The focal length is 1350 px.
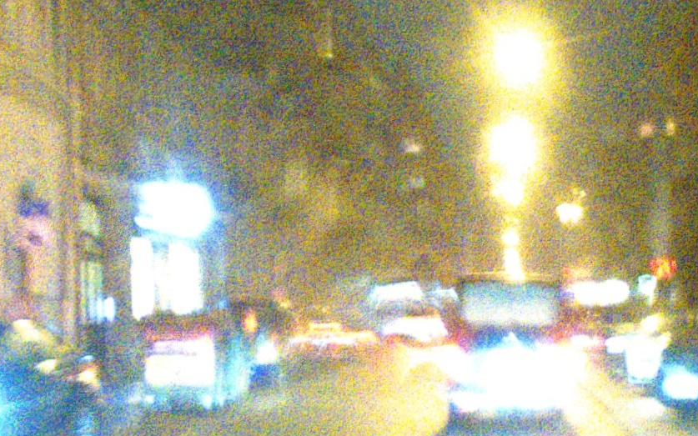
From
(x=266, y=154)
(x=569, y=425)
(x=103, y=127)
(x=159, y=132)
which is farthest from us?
(x=266, y=154)

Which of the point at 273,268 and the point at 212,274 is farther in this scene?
the point at 273,268

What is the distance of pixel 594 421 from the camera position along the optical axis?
18.7m

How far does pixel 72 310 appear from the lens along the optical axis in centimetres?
2520

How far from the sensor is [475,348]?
57.6 feet

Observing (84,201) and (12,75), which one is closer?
(12,75)

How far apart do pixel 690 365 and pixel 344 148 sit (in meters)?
50.9

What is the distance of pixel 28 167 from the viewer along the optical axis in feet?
71.8

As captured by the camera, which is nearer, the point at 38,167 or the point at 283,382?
the point at 38,167

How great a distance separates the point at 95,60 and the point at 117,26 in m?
1.53

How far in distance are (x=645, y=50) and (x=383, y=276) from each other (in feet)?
128

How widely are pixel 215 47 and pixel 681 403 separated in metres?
22.2

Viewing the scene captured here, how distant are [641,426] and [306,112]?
110ft

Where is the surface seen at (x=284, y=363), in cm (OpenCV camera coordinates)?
(-116, 253, 2473)

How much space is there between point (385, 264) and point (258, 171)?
29.0 metres

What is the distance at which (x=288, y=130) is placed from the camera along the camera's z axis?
164 ft

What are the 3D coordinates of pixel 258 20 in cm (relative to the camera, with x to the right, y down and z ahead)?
(-257, -547, 4035)

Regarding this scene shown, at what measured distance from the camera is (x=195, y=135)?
35500mm

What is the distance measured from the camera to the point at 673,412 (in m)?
17.9

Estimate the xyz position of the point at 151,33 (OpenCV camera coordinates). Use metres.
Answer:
(-4.43, -3.96, 31.83)

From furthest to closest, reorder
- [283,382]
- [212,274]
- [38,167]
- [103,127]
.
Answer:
1. [212,274]
2. [103,127]
3. [283,382]
4. [38,167]

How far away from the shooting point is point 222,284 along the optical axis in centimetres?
3822

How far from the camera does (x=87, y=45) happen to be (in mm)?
26720
